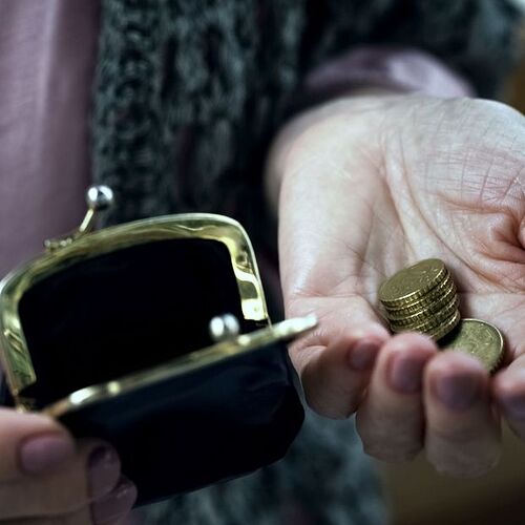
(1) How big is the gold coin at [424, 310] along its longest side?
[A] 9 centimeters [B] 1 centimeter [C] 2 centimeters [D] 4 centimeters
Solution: C
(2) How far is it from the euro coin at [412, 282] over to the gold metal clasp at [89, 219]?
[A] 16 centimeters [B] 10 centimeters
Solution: B
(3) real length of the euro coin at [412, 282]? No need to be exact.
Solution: 2 centimeters
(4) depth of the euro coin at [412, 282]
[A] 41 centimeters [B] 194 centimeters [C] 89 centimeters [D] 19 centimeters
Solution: A
